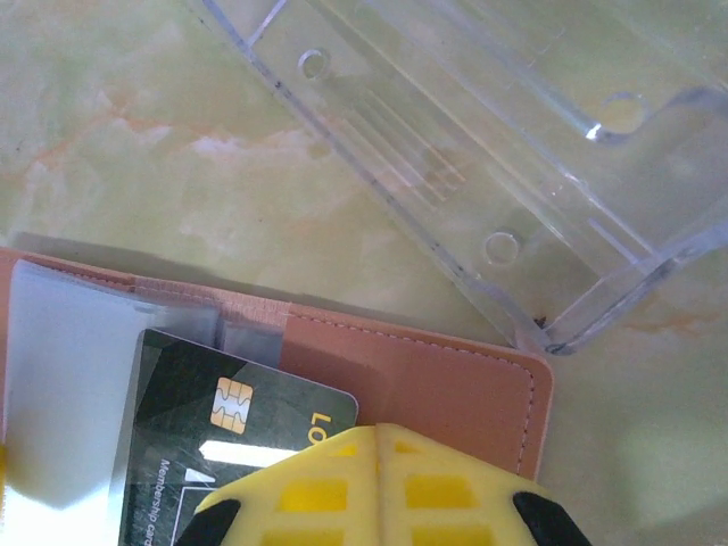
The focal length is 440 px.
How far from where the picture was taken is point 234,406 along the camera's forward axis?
0.324 ft

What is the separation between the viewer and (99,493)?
11.3cm

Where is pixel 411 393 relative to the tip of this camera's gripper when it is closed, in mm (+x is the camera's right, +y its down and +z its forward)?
(8, -11, 1)

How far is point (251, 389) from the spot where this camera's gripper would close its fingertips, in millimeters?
30

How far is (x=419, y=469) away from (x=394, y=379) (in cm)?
2.5

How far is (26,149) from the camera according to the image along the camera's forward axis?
140 mm

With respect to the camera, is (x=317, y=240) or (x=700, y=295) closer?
(x=700, y=295)

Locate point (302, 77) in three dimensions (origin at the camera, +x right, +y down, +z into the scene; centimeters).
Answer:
(-1.6, -4.8, 10.8)

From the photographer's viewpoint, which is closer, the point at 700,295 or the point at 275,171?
the point at 700,295

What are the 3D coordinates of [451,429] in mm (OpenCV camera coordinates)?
(17, 32, 91)

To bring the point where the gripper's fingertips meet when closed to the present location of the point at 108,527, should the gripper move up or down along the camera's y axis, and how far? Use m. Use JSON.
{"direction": "down", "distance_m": 0.028}

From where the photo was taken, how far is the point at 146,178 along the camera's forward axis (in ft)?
0.41

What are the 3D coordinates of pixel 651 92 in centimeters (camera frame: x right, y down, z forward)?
(5.4, -3.4, 8.3)

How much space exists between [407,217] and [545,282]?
0.03m

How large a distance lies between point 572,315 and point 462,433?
0.107 ft

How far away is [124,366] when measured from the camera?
109 mm

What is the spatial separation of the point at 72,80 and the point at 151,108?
3.4 centimetres

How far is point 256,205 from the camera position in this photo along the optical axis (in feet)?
0.36

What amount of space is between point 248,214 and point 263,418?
50 millimetres

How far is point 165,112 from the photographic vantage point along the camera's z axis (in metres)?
0.12

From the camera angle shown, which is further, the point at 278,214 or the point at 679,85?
the point at 278,214

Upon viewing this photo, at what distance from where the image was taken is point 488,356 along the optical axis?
0.09 meters

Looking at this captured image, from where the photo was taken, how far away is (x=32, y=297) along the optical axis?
0.391ft

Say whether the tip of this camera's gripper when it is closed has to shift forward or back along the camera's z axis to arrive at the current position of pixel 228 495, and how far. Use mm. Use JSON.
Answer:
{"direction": "back", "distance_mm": 28}

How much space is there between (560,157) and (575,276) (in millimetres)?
24
